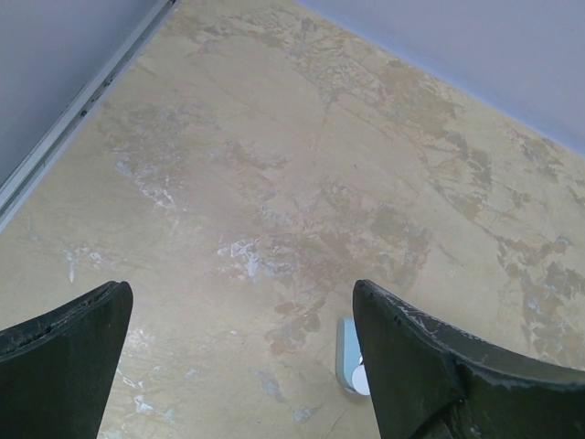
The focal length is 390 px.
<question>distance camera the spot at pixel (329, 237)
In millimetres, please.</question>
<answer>Its depth is about 426 mm.</answer>
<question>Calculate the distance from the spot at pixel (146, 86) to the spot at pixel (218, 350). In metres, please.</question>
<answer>Somewhere around 0.293 m.</answer>
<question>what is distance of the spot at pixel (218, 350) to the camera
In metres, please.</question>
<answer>Looks like 0.358 m.</answer>
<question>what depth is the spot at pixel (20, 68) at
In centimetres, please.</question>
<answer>Its depth is about 34.4 cm.</answer>
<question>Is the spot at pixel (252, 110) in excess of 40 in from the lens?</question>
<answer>No</answer>
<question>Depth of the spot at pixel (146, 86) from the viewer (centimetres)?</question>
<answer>42.6 cm, roughly.</answer>
